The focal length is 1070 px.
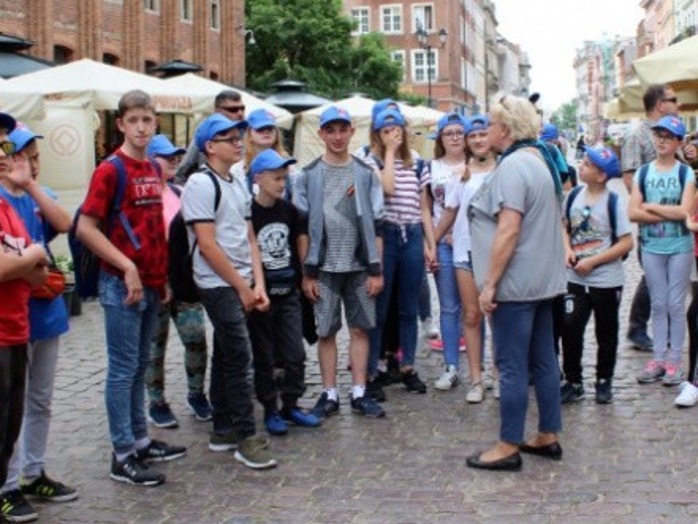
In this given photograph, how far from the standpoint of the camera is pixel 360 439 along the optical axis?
21.5 ft

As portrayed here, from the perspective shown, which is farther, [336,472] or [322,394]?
[322,394]

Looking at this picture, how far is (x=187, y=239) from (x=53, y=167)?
374 inches

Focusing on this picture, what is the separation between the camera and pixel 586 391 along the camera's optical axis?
25.2 feet

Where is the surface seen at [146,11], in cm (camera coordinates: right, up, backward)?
(-630, 778, -3352)

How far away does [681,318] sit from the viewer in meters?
7.73

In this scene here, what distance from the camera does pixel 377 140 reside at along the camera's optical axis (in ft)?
25.3

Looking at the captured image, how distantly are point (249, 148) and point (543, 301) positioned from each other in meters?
2.56

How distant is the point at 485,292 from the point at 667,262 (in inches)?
98.9

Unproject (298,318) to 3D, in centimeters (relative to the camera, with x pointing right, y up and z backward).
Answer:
(-32, -36, -686)

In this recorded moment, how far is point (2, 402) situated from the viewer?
4.36 meters

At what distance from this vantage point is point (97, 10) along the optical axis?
29808 mm

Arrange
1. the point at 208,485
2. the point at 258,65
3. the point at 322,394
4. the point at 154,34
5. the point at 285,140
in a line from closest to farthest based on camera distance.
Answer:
the point at 208,485
the point at 322,394
the point at 285,140
the point at 154,34
the point at 258,65

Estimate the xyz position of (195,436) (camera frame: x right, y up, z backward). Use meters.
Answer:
(-0.96, -1.09, -6.75)

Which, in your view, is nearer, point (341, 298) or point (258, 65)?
point (341, 298)

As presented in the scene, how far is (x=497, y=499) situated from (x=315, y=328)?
247 cm

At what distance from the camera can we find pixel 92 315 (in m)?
11.8

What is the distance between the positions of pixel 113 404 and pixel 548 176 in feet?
8.52

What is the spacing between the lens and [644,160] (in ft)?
30.0

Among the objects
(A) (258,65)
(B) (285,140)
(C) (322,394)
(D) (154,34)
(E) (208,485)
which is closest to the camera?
(E) (208,485)

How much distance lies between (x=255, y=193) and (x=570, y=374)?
253 centimetres

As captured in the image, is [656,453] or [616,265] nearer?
[656,453]

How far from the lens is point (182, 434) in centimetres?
680
